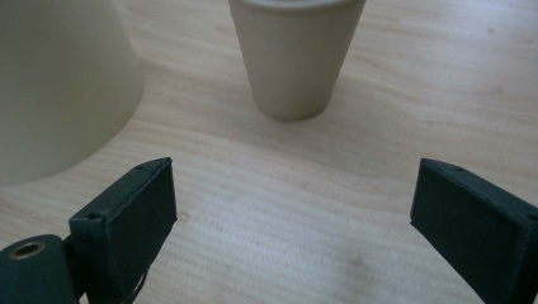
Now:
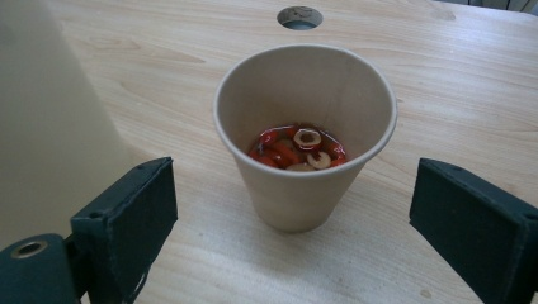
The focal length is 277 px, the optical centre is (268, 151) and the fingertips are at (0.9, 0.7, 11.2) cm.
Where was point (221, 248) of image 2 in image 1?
[224, 133]
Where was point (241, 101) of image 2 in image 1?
out of view
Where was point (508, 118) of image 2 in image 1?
[503, 33]
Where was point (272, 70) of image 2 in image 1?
out of view
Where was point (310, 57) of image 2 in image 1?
out of view
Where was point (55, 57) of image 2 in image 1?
out of view
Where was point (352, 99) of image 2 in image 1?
out of view
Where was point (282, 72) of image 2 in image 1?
out of view
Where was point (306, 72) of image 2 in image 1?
out of view
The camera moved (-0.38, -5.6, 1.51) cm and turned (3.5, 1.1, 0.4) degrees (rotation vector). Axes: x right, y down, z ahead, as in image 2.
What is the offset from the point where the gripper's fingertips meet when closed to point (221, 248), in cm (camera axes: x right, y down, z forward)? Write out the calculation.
In image 1: (224, 133)
Lens distortion: small
With the camera's turn undone = (224, 133) rotated by (-3.5, -1.1, -0.4) degrees = (219, 150)
Disparity in y = 150 - 248 = -98 px
Pixels from centre = 150 - 151 = -1 px
Depth = (focal length * move down - pixels from centre * move ahead) / disparity = (277 * (-5.6) - (-1) * 1.51) / (-98) = (-1551.2 - (-1.51)) / (-98) = -1549.69 / (-98) = 15.8 cm
Right of the camera = (x - centre x) * depth / focal length = (221 - 268) * 15.8 / 277 = -2.7 cm
Down from the camera = (y - centre y) * depth / focal length = (248 - 151) * 15.8 / 277 = 5.5 cm
Offset = (right, down, depth) - fingertips = (-2.7, 5.5, 15.8) - (0.9, 0.7, 11.2) = (-3.6, 4.8, 4.6) cm
Is that point where the fingertips would close? no
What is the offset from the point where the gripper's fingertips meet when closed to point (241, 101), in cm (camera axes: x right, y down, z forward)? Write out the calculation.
In image 1: out of view, so can't triangulate
Depth ~ 13.5 cm
Right of the camera = (x - centre x) * depth / focal length = (241 - 268) * 13.5 / 277 = -1.3 cm
Down from the camera = (y - centre y) * depth / focal length = (101 - 151) * 13.5 / 277 = -2.4 cm
Offset = (right, down, depth) - fingertips = (-1.3, -2.4, 13.5) - (0.9, 0.7, 11.2) = (-2.2, -3.1, 2.3) cm
Is that point where the fingertips would close? no
